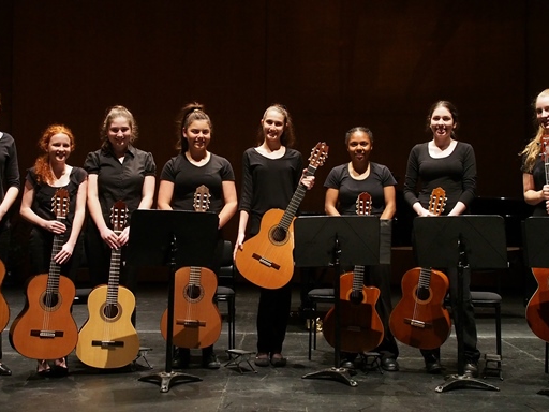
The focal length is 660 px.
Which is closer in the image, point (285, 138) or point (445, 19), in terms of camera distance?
point (285, 138)

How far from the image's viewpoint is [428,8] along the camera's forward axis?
916 centimetres

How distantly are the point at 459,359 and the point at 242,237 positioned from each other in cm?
157

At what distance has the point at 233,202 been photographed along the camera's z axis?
4556mm

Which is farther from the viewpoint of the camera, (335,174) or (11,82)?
(11,82)

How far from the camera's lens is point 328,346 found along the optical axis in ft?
17.4

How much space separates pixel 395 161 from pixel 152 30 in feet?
12.7

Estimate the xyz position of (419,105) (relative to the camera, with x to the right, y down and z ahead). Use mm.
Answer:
(2030, -1401, 9197)

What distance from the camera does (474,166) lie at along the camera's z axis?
440 cm

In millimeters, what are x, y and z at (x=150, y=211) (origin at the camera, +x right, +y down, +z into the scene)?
(-710, 34, 3762)

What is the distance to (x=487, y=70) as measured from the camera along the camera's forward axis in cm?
909

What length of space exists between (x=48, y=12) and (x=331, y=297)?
6649 mm

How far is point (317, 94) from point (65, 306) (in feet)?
19.5

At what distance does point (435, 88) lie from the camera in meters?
9.14

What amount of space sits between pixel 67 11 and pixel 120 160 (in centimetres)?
567

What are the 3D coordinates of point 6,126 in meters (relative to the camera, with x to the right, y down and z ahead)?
(-3.77, -1.12, 9.22)

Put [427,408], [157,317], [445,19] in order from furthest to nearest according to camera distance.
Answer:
[445,19] → [157,317] → [427,408]

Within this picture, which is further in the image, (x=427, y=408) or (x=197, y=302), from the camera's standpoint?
(x=197, y=302)

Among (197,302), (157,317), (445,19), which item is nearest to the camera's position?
(197,302)

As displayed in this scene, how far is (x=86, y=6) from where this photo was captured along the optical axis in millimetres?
9260

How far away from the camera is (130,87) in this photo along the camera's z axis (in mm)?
9265

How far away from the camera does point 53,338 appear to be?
160 inches

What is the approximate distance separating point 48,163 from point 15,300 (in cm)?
349
